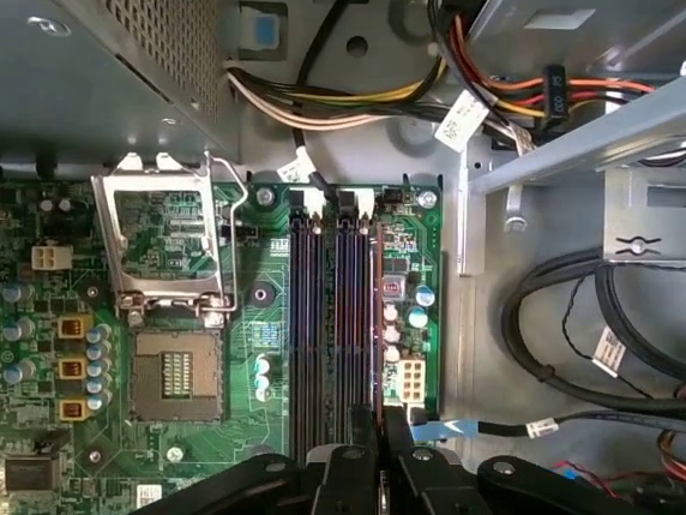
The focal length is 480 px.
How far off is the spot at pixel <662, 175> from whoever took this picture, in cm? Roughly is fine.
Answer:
About 17 cm
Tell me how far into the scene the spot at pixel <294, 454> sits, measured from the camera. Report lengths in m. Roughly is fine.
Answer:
About 0.21 m
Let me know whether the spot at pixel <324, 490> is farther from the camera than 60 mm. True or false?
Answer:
True
